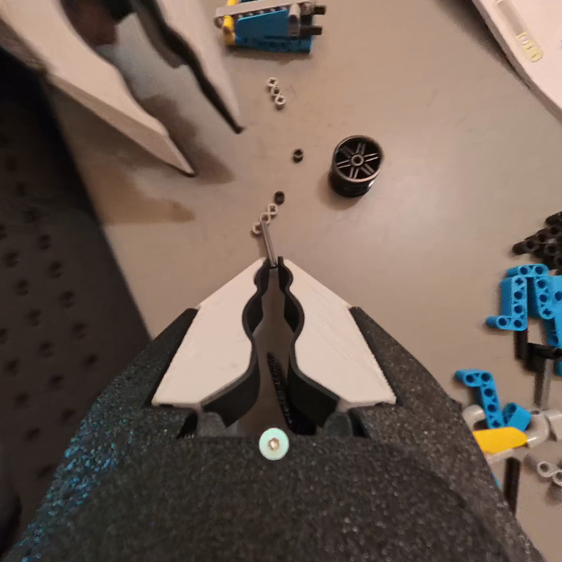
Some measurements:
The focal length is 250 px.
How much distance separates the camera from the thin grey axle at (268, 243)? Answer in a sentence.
The range from the camera to the thin grey axle at (268, 243) is 16.1 cm.
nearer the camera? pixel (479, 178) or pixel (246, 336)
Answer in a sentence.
In the depth comparison of pixel (479, 178) and pixel (246, 336), the closer one is pixel (246, 336).
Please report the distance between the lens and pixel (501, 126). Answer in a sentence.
In camera coordinates, pixel (501, 126) has a depth of 16.7 cm.
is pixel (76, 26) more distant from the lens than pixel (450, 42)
No.
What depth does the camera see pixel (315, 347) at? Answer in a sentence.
Pixel (315, 347) sits 7.9 cm from the camera.
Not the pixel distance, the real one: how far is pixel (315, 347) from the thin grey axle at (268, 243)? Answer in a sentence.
Taking depth into account, pixel (315, 347) and the thin grey axle at (268, 243) are 9.6 cm apart.
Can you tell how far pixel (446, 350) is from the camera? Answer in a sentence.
Seen from the camera, pixel (446, 350) lies at a depth of 14.9 cm.
